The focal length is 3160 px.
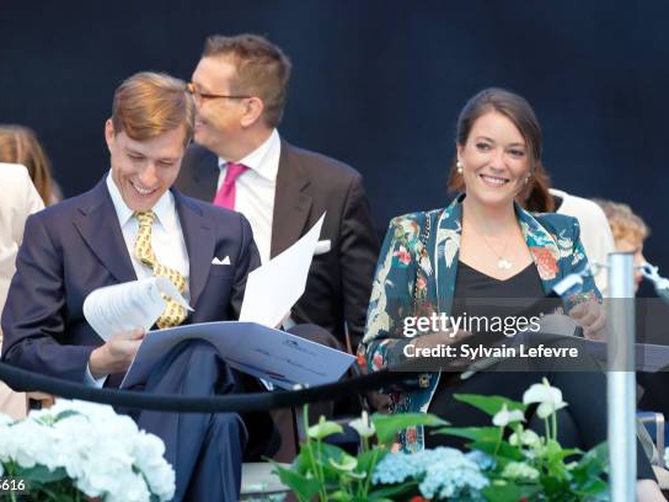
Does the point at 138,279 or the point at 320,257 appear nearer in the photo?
the point at 138,279

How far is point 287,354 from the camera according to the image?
25.0ft

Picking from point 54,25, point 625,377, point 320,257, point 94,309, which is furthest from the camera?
point 54,25

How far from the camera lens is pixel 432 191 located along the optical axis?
13096mm

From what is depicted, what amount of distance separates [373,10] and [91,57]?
1.16m

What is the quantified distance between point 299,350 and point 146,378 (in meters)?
0.53

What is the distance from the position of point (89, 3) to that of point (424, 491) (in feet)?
22.8

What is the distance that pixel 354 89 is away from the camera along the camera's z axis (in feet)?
42.5

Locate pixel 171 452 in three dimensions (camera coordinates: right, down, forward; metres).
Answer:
(-0.39, 0.48, 7.53)

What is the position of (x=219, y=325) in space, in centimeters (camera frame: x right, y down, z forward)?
(-28, 18, 757)

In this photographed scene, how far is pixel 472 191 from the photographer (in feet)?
28.7

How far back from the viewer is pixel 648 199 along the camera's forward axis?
13.1 m

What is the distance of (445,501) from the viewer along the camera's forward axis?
6.07 meters

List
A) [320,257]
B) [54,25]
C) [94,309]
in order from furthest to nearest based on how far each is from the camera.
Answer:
[54,25], [320,257], [94,309]

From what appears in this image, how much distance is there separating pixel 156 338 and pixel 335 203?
2.84 meters

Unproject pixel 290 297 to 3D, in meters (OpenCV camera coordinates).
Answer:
(-0.11, 0.12, 7.98)

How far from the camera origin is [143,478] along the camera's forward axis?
630 centimetres

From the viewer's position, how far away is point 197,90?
11.1 metres

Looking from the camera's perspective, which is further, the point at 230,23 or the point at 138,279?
the point at 230,23

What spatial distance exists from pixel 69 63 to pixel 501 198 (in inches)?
171

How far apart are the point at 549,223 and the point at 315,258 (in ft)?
5.03

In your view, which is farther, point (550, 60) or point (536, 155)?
point (550, 60)

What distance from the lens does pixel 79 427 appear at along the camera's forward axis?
6.19m
